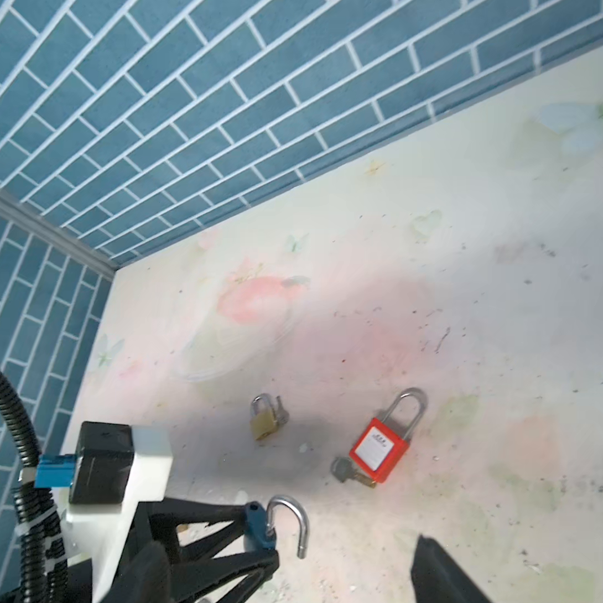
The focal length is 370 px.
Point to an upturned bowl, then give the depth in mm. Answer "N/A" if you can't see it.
N/A
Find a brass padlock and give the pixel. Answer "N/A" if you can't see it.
(x=263, y=422)
